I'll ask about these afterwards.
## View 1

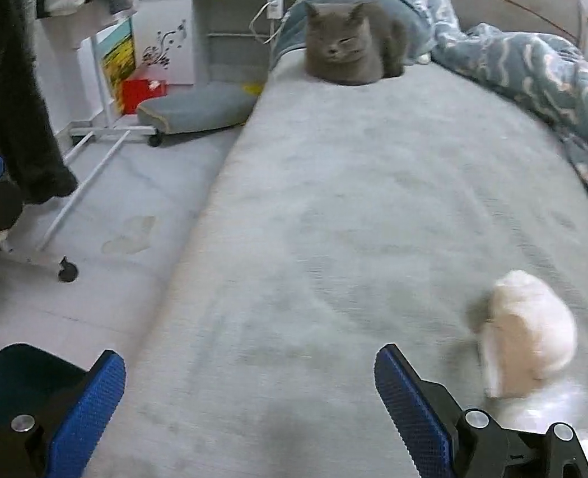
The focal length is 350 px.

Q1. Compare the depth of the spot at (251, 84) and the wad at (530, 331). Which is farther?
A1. spot at (251, 84)

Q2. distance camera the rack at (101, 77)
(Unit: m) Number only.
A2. 1.037

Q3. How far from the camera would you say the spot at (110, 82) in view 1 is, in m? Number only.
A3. 1.172

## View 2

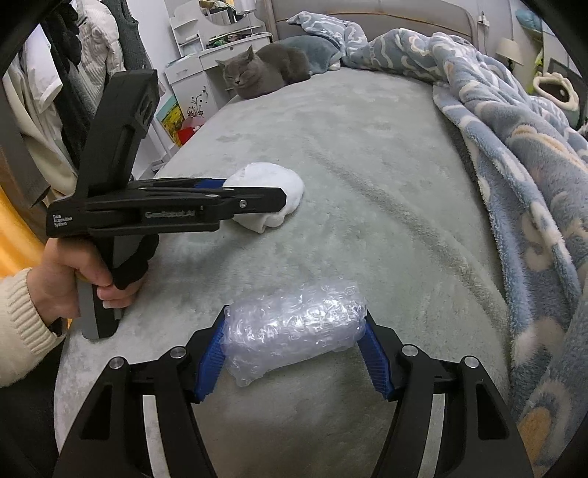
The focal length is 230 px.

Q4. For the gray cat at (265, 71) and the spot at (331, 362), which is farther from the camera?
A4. gray cat at (265, 71)

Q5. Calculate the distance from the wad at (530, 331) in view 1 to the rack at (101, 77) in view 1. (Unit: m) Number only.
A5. 1.382

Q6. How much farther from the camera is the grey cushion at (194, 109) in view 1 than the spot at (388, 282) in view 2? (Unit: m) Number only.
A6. 1.036

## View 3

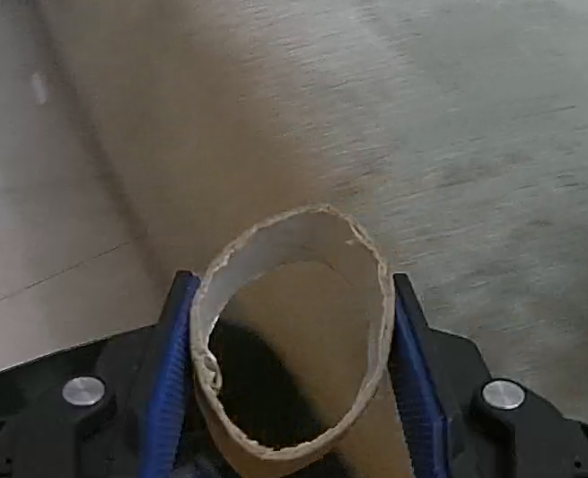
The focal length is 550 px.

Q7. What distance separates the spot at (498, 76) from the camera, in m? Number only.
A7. 0.188

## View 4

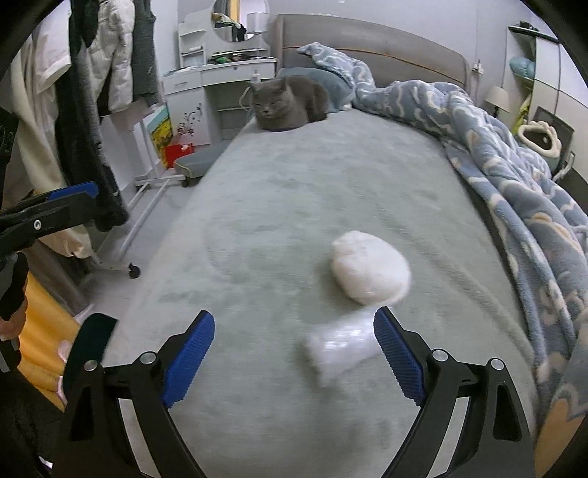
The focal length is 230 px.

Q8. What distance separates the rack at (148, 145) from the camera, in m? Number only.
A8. 1.021

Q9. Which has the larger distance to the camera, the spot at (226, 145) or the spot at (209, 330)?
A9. spot at (226, 145)

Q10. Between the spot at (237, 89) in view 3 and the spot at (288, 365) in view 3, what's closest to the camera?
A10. spot at (237, 89) in view 3

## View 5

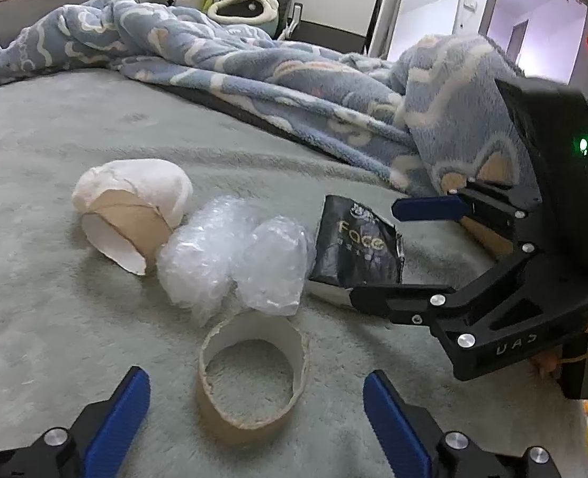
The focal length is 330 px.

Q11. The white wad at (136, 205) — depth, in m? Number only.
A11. 0.131

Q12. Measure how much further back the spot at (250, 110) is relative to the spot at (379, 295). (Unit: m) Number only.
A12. 0.240

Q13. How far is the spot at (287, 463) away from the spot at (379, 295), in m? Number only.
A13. 0.086

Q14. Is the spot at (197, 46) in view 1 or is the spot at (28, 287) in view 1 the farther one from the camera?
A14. spot at (197, 46) in view 1

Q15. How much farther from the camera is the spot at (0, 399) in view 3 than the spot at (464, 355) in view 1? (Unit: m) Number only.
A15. 0.076

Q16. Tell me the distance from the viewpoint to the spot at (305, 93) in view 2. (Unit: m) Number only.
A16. 0.430

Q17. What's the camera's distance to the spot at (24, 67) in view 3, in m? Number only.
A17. 0.710

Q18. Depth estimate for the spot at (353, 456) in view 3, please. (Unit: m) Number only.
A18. 0.240

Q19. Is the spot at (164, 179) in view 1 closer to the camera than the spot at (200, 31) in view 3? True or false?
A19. false

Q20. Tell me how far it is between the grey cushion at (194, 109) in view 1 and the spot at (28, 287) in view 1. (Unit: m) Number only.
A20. 0.842

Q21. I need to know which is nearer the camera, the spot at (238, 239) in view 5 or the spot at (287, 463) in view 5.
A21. spot at (287, 463) in view 5

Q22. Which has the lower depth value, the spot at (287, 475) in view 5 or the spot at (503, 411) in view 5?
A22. spot at (287, 475) in view 5

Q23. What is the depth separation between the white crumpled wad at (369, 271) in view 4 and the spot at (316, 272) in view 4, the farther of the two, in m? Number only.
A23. 0.043

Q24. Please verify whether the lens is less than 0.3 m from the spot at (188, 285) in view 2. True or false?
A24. true

